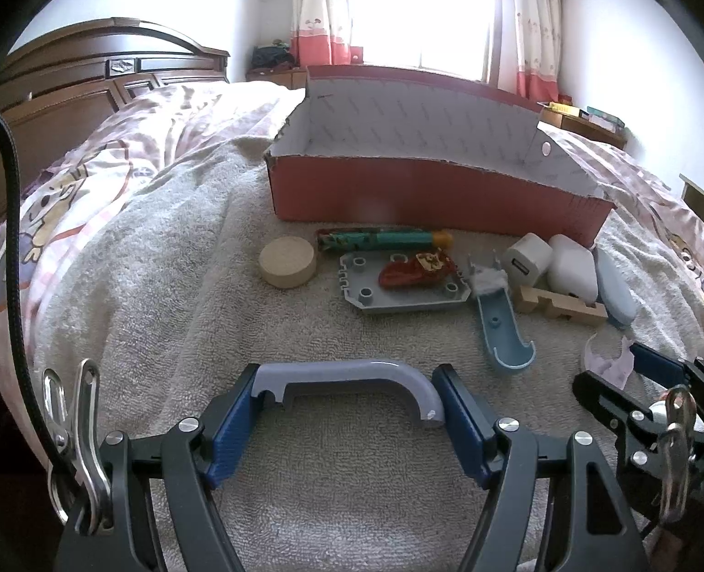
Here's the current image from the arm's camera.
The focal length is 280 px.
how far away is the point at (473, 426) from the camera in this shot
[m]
0.072 meters
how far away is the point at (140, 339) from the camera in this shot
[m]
0.108 meters
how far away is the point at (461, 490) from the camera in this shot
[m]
0.081 meters
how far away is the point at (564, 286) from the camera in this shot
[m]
0.140 meters
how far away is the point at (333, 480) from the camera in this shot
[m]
0.084 meters
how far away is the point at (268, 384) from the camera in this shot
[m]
0.096 meters
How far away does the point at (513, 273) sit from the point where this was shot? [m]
0.147 meters
